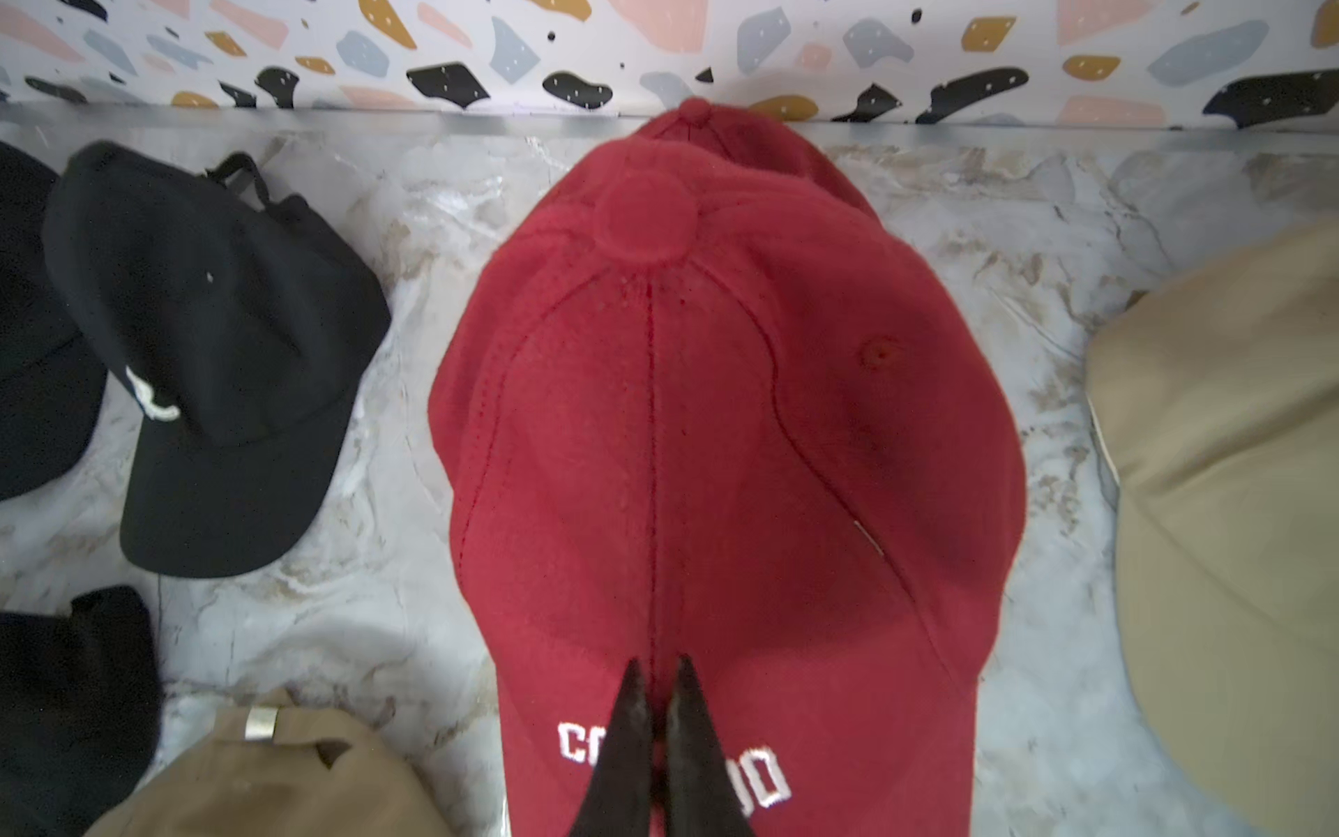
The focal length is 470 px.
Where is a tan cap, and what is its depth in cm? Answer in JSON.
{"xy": [1197, 623], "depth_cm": 21.3}
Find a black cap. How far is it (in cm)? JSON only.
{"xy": [225, 303], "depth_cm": 25.8}
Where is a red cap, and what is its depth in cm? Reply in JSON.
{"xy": [732, 291], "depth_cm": 9.5}
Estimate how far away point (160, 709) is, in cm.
31.0
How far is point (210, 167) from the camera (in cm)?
37.6
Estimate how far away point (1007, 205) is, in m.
0.266
